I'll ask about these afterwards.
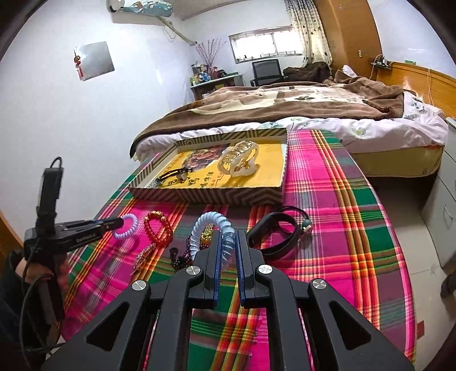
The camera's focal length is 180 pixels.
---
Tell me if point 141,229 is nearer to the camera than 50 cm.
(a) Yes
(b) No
a
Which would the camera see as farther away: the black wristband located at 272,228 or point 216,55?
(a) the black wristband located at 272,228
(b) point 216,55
b
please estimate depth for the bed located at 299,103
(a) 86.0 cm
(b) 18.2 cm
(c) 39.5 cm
a
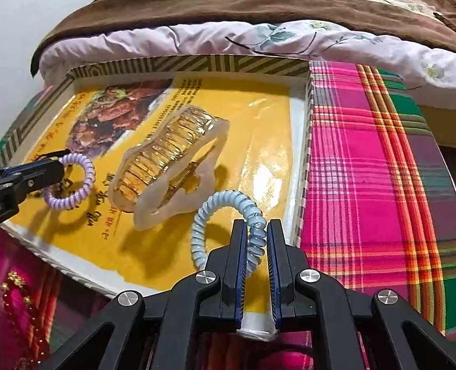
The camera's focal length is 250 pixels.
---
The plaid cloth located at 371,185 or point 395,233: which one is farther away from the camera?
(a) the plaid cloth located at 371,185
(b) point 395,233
a
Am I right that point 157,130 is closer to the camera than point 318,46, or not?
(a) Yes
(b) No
a
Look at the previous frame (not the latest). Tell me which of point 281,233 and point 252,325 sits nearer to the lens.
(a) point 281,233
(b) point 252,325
b
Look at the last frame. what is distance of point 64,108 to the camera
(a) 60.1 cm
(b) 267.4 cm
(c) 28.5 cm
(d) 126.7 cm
c
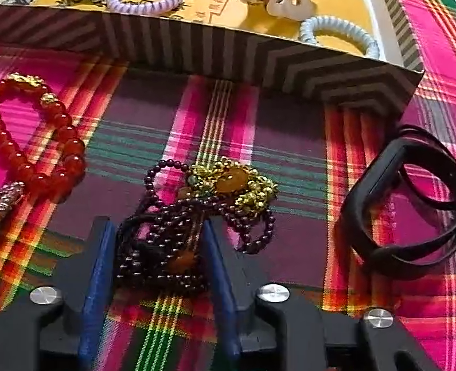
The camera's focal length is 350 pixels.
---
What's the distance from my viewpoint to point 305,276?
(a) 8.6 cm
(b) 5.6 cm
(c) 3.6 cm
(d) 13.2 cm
d
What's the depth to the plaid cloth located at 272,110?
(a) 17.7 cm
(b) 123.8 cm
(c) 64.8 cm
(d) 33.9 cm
a
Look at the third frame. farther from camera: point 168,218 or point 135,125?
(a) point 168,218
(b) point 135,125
b
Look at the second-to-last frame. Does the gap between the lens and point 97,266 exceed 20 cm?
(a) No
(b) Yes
a
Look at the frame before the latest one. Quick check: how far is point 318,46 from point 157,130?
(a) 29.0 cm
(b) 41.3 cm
b
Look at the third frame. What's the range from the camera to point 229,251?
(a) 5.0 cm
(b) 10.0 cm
b
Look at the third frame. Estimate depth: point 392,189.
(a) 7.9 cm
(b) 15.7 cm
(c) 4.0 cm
b
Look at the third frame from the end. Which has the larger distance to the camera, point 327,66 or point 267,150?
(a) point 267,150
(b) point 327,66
b
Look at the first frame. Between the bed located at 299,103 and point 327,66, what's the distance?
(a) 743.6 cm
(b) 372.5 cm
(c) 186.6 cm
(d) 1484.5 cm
c
